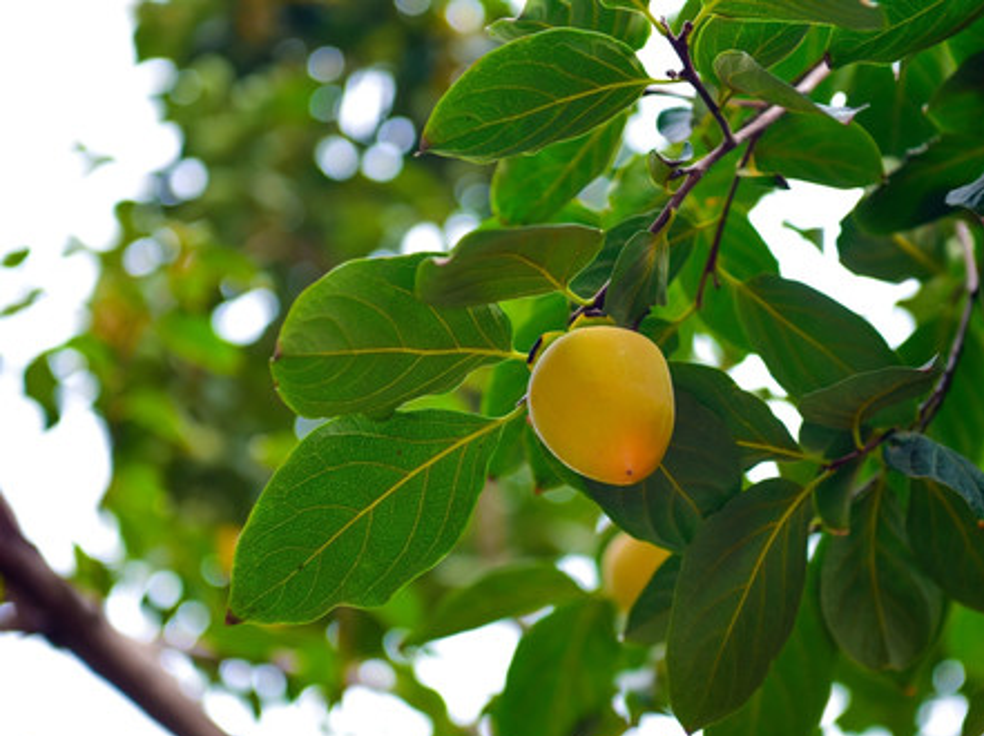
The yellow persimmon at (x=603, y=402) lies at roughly 0.71 m from the camera.
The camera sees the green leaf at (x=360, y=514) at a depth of 0.77 m.
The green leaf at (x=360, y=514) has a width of 0.07 m.
